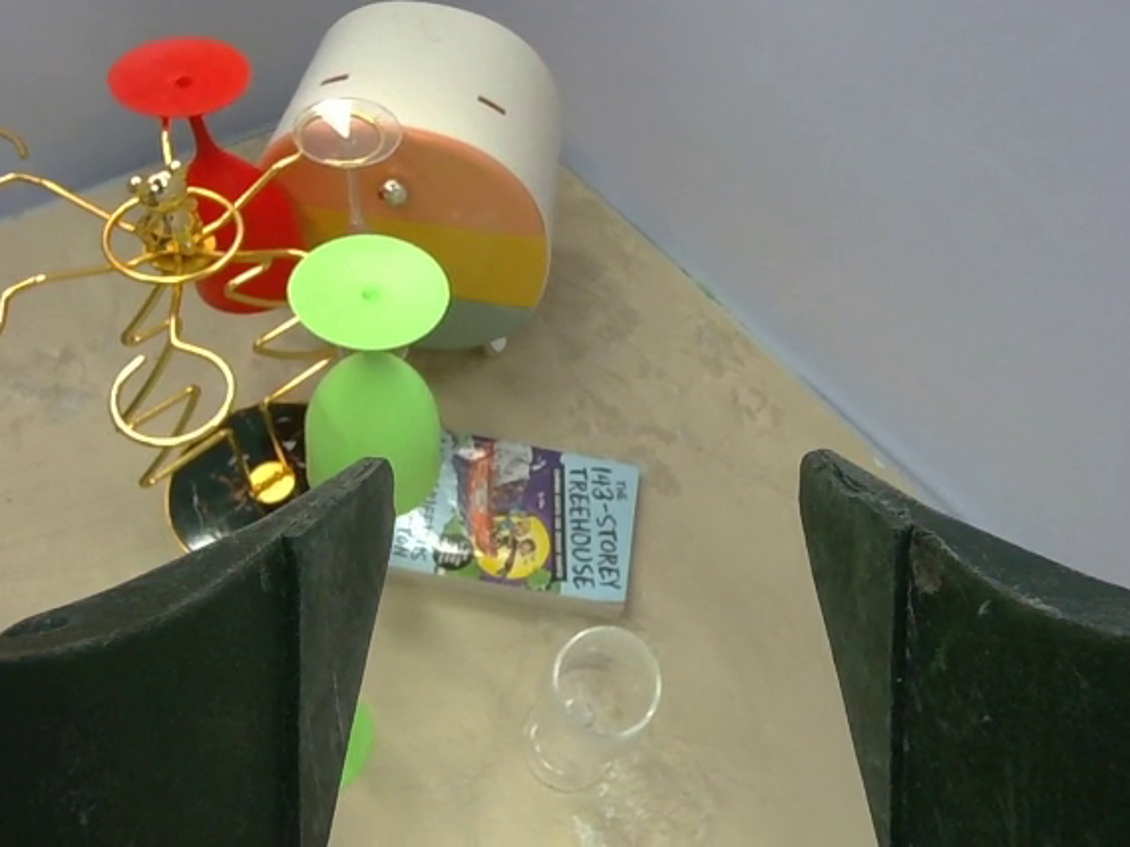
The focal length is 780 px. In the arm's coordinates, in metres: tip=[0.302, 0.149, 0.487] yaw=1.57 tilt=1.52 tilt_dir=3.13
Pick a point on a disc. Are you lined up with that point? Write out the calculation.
Disc: at (367, 291)
Where the gripper would land, going straight down: (485, 807)
Offset right in the image: about -0.085 m
Offset up in the image: about 0.184 m
Image right, in the arm's axes = (cos(yaw), sin(yaw)) = (cos(1.57), sin(1.57)) = (0.001, 1.000)
Image up, in the arm's axes = (-sin(yaw), cos(yaw)) = (-1.000, 0.001)
Move = offset right * image right + offset up * image up = -0.085 * (0.001, 1.000) + 0.184 * (-1.000, 0.001) = (-0.184, -0.085) m
Target = tip + move = (0.302, 0.149) + (-0.184, -0.085) = (0.118, 0.064) m
Length of the move = sqrt((-0.184)^2 + (-0.085)^2) = 0.203 m
Lined up (within 0.02 m)? 0.203 >= 0.02, so no
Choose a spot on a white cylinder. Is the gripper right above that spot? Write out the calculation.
White cylinder: at (468, 185)
Where the gripper would land, going straight down: (485, 807)
Offset right in the image: about -0.051 m
Offset up in the image: about 0.365 m
Image right, in the arm's axes = (cos(yaw), sin(yaw)) = (cos(1.57), sin(1.57)) = (0.001, 1.000)
Image up, in the arm's axes = (-sin(yaw), cos(yaw)) = (-1.000, 0.001)
Move = offset right * image right + offset up * image up = -0.051 * (0.001, 1.000) + 0.365 * (-1.000, 0.001) = (-0.365, -0.051) m
Target = tip + move = (0.302, 0.149) + (-0.365, -0.051) = (-0.063, 0.098) m
Length of the move = sqrt((-0.365)^2 + (-0.051)^2) = 0.369 m
Lined up (within 0.02 m)? 0.369 >= 0.02, so no
